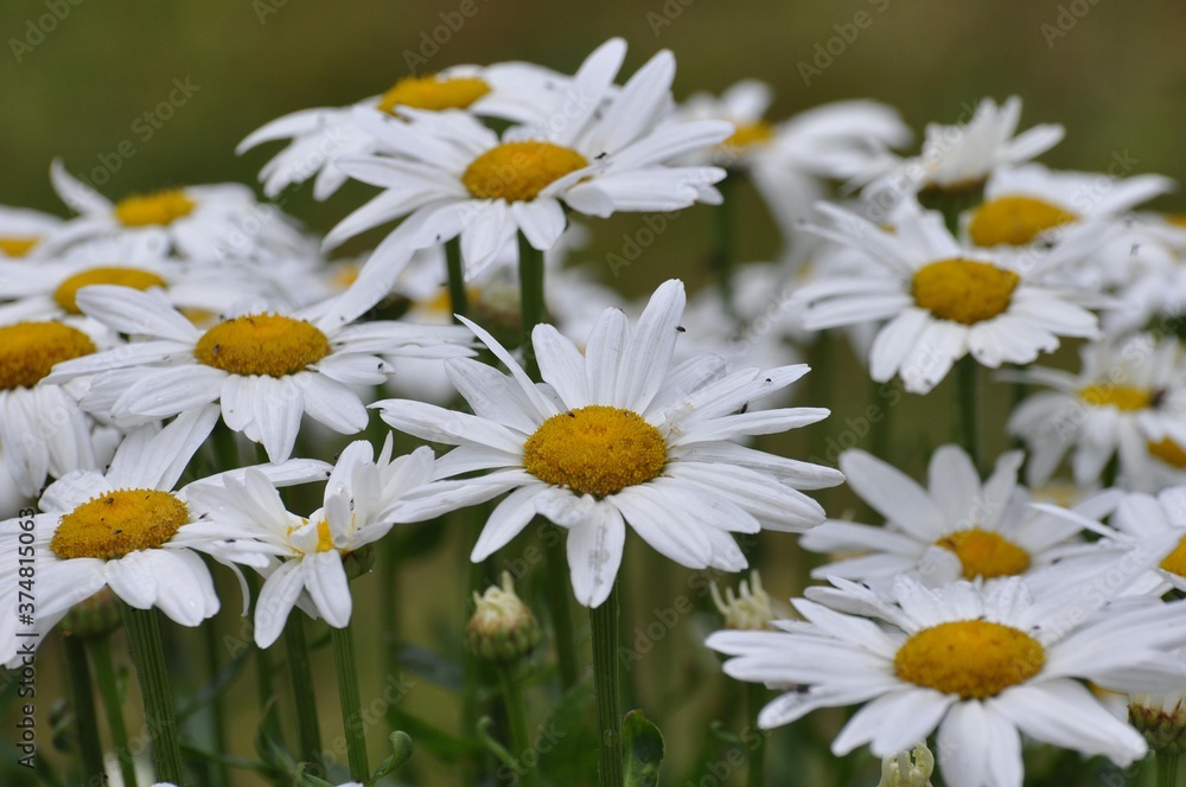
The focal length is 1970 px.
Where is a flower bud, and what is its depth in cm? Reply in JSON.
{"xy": [502, 625], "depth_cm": 34.5}
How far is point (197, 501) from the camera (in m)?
0.321
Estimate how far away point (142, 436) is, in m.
0.344
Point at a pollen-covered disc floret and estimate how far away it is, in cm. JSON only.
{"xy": [969, 658], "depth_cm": 28.9}
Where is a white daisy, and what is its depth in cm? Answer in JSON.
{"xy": [618, 448], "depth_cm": 31.3}
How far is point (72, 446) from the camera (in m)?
0.358
